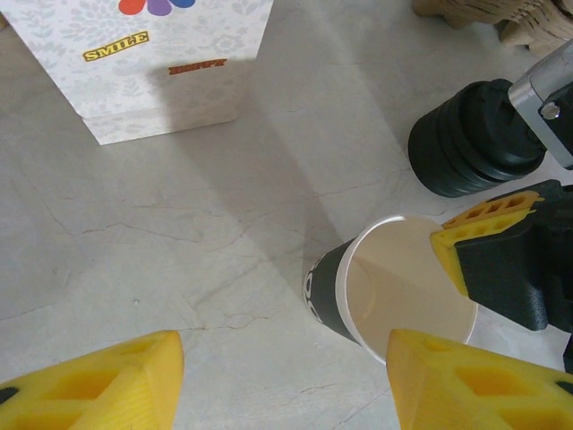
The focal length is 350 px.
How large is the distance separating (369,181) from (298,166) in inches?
2.73

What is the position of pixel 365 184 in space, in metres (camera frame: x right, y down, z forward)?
(0.078, -0.029, 0.326)

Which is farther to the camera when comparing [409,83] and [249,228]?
[409,83]

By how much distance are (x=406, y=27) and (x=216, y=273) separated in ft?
1.033

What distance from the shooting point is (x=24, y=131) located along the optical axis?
0.850ft

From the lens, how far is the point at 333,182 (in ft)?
1.043

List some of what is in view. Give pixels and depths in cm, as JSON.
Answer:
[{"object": "cup", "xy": [402, 295], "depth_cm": 26.3}]

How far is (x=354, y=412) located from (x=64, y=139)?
0.319 metres

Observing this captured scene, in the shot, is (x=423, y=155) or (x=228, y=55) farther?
(x=423, y=155)

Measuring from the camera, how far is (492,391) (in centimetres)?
7.1

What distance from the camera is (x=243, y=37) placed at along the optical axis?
188 millimetres

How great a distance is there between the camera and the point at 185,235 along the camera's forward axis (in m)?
0.279

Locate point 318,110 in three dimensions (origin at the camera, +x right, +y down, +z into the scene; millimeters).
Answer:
(34, -97, 324)

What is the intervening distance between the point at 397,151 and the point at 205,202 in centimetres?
19.0

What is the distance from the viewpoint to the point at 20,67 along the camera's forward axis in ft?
0.868

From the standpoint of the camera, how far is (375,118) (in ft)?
1.110

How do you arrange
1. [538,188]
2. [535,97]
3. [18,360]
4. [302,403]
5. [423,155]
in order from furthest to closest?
[423,155]
[302,403]
[18,360]
[538,188]
[535,97]

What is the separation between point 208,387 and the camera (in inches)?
10.52
